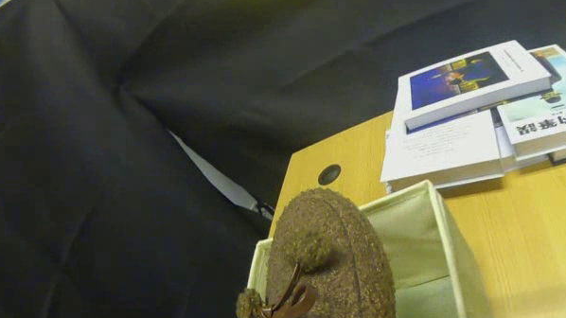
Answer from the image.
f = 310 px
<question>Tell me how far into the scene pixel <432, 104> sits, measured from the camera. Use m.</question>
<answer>It's about 0.406 m away.</answer>
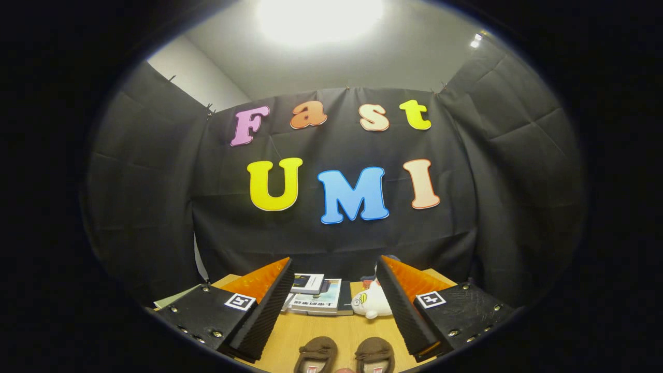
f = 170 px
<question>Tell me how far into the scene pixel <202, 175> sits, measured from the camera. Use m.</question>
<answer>It's about 0.862 m away.</answer>
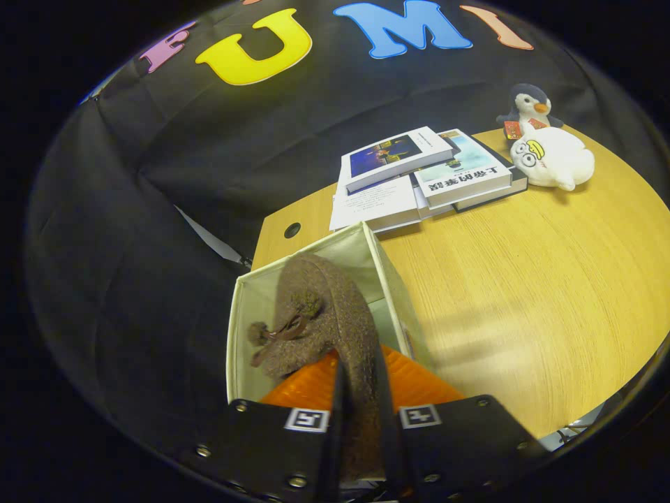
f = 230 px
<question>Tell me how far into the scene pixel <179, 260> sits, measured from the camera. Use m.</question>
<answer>It's about 0.688 m away.</answer>
